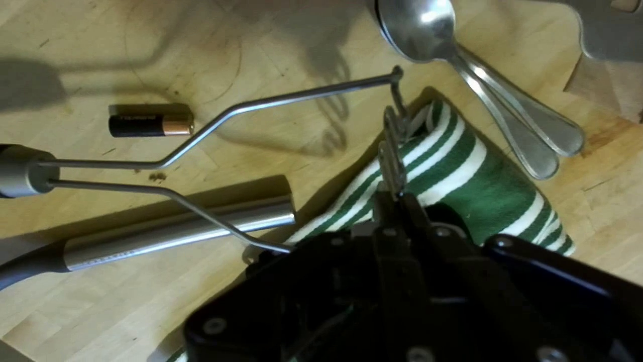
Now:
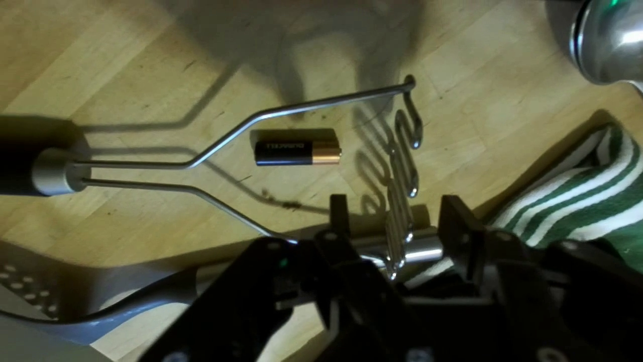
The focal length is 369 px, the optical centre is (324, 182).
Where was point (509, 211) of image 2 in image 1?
[357, 179]
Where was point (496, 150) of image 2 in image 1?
[341, 124]
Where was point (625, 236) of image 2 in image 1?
[460, 200]
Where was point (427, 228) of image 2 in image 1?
[282, 196]
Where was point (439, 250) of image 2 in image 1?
[291, 215]
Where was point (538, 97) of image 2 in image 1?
[370, 75]
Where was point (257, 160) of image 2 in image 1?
[112, 131]
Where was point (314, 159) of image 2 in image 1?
[165, 130]
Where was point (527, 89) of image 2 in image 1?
[359, 67]
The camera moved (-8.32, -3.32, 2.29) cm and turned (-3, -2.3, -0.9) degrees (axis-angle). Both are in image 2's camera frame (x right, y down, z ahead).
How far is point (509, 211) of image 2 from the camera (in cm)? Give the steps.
Same point in image 1: (357, 179)
Lens distortion: small
Without the rotation = (357, 179) rotated by (3, 2.3, 0.9) degrees = (372, 160)
Parallax in x = 372 - 509 = -137 px
Pixels from centre = 372 - 324 = 48 px
Depth = (focal length * move right - pixels from centre * move ahead) / parallax = (369 * (-8.32) - 48 * 2.29) / (-137) = (-3070.08 - 109.92) / (-137) = -3180 / (-137) = 23.2 cm
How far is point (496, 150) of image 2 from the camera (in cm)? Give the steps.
Same point in image 1: (341, 124)
Lens distortion: small
Without the rotation = (341, 124) rotated by (3, 2.3, 0.9) degrees = (357, 104)
Parallax in x = 357 - 496 = -139 px
Pixels from centre = 357 - 324 = 33 px
Depth = (focal length * move right - pixels from centre * move ahead) / parallax = (369 * (-8.32) - 33 * 2.29) / (-139) = (-3070.08 - 75.57) / (-139) = -3145.65 / (-139) = 22.6 cm
